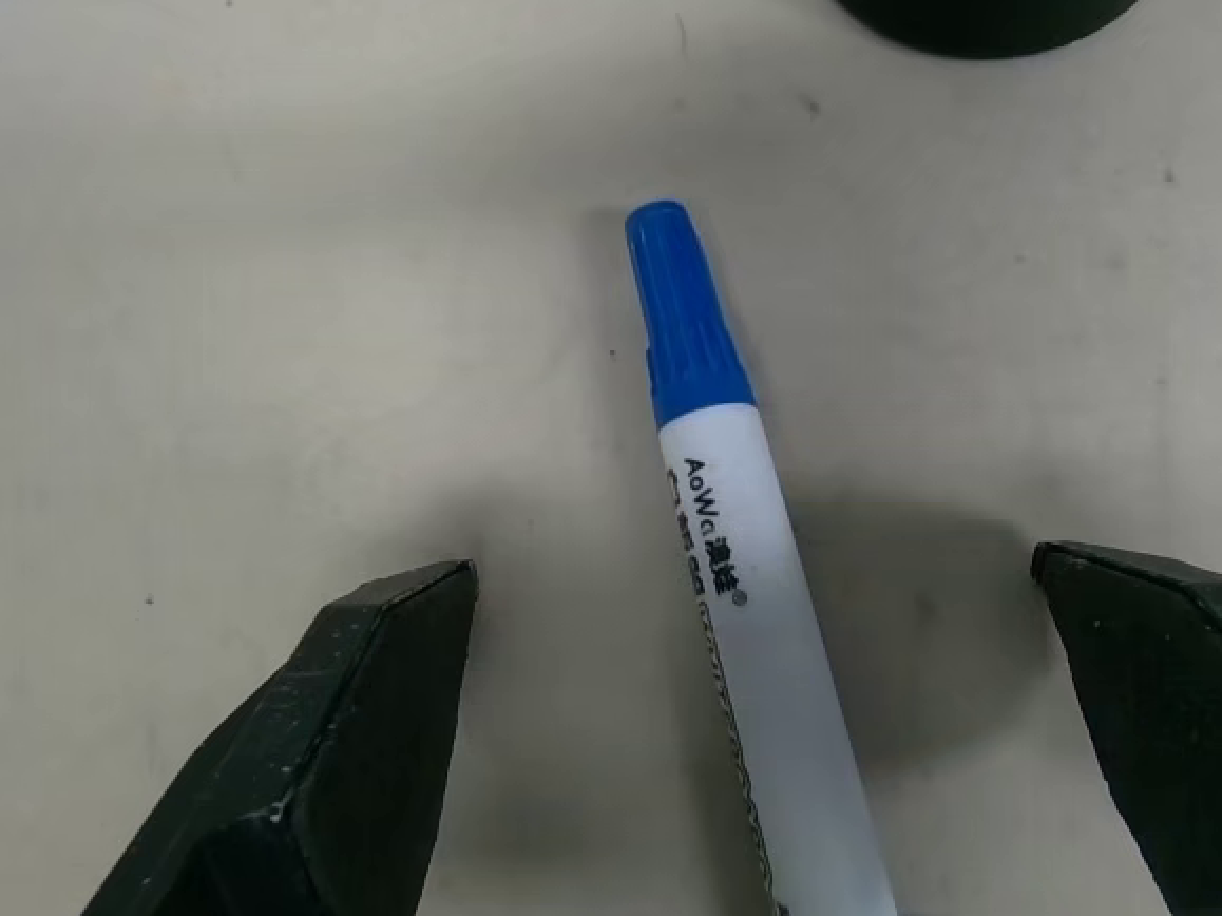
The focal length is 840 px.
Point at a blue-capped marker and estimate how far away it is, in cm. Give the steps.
Location: (824, 864)
Endpoints: (699, 612), (807, 585)
Size in the image = sqrt((807 - 699)**2 + (612 - 585)**2) = 111 px
Physical size ~ 1.3 cm
Distance from the camera = focal length * physical size / size in the image = 840 * 1.3 / 111 = 9.8 cm
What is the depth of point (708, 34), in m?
0.132
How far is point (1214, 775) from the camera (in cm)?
7.0
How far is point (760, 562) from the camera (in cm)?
9.8
